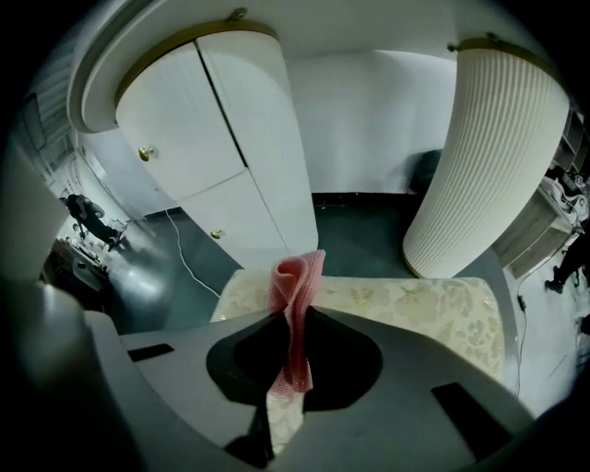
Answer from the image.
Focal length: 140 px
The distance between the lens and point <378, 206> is 73.3 centimeters.
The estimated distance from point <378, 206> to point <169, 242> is 163.3 centimeters.
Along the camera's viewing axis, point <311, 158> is 62.5 centimeters out.
